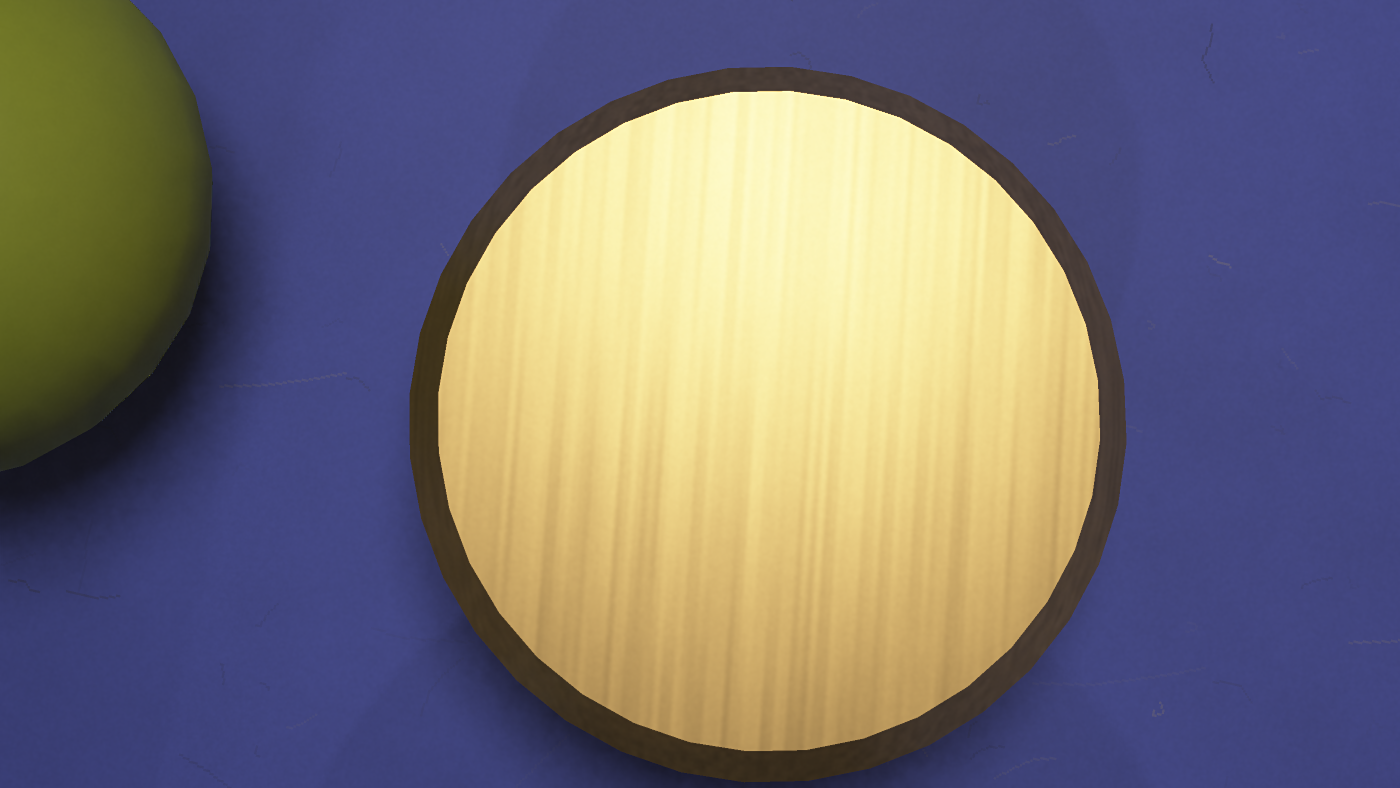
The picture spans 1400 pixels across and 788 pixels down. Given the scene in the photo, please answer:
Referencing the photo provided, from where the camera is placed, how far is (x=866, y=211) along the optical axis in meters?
0.211

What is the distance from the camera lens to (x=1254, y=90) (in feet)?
0.815

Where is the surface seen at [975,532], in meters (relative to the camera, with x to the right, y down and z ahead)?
(0.032, 0.016, 0.208)

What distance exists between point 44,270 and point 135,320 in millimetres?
15

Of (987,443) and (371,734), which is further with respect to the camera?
(371,734)

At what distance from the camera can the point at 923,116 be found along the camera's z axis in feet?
0.703

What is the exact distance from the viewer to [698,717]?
20.6 centimetres

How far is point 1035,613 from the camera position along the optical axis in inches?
8.17

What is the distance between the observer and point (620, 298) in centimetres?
21.1

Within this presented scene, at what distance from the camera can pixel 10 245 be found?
0.189m

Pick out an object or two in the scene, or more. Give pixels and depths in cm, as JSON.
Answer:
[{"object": "can", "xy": [767, 424], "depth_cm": 20.9}]

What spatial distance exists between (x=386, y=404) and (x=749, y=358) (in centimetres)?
6.0

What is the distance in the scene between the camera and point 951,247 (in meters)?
0.211

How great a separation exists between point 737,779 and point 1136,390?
0.079 metres

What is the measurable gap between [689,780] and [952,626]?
51 mm

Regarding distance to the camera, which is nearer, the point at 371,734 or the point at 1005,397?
the point at 1005,397

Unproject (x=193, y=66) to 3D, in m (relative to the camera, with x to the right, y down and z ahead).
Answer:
(-0.070, -0.045, 0.249)
